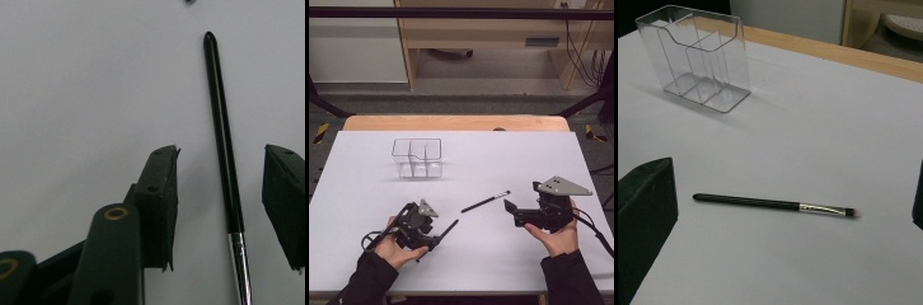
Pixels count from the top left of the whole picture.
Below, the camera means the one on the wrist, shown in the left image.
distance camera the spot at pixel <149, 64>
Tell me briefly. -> Depth: 14.6 cm.
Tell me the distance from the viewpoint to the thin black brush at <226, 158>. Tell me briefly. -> It's roughly 12.8 cm from the lens.
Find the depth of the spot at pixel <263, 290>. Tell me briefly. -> The depth is 11.6 cm.
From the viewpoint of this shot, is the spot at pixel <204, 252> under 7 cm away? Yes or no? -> no
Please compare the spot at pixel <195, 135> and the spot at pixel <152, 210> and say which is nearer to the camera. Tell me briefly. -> The spot at pixel <152, 210> is closest.
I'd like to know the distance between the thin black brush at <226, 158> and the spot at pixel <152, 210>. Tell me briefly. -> Roughly 6.7 cm in a straight line.
